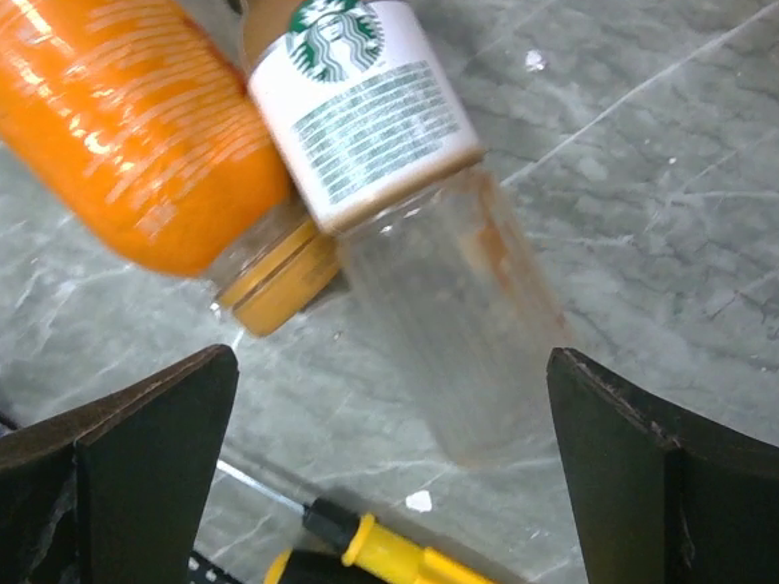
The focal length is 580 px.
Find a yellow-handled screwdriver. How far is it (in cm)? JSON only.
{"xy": [437, 583], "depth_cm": 20.3}
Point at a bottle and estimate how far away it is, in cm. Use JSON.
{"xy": [71, 52], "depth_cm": 14.3}
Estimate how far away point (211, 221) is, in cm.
15.9
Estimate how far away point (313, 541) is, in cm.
22.2
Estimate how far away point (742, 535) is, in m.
0.061
